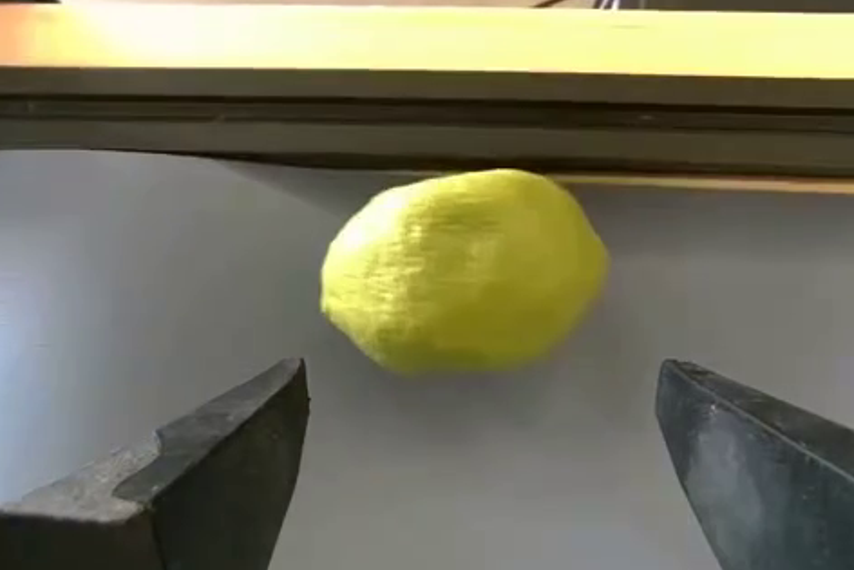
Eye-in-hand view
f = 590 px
Ignore everything else; how wide is the light-green lime at (465,266)? No need to be exact. Answer in a sentence.
I'd estimate 39 millimetres.
Measure the light-green lime at (465,266) for me, longest side. No need to be exact. Answer in a sentence.
I'd guess 61 millimetres.
For this image, determine the depth of the light-green lime at (465,266). No need to be exact. Answer in a sentence.
I'd say 111 millimetres.
